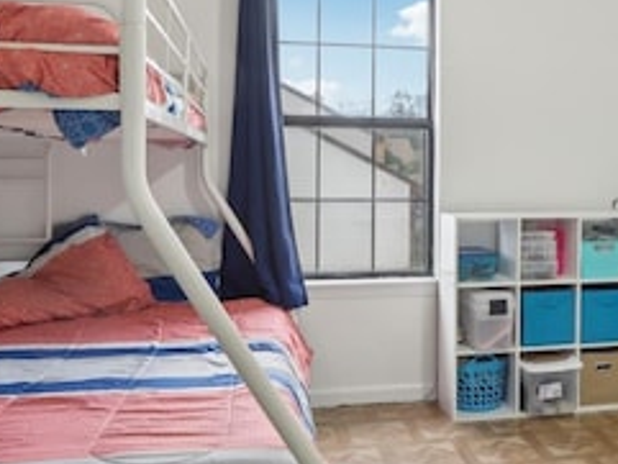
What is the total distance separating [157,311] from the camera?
3.66 meters

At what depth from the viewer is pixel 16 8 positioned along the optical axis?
5.50ft

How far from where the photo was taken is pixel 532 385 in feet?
12.1

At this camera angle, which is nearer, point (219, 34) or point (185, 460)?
point (185, 460)

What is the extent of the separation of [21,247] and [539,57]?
2647 mm

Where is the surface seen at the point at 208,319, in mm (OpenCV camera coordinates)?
(-184, 166, 1659)

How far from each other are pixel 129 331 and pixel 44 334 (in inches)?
11.8

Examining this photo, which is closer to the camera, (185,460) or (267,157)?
(185,460)

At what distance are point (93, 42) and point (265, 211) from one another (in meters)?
2.18

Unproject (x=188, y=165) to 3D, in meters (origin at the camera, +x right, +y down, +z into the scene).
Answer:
(-0.54, -0.32, 3.93)

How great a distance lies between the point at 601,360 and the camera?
148 inches

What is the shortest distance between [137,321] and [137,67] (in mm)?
1977

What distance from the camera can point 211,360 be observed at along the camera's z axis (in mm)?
2784

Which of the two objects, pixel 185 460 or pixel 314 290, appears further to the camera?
pixel 314 290

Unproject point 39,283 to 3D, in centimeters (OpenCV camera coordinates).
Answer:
(-107, 20, 360)

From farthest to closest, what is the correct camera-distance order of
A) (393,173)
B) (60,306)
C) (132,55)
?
(393,173)
(60,306)
(132,55)

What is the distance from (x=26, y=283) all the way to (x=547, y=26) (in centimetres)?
272

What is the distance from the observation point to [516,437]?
3461 mm

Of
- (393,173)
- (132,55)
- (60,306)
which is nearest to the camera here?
(132,55)

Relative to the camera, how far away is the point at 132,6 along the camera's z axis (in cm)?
158

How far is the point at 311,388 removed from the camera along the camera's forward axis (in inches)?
161

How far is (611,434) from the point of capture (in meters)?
3.43

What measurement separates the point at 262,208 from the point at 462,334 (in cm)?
110
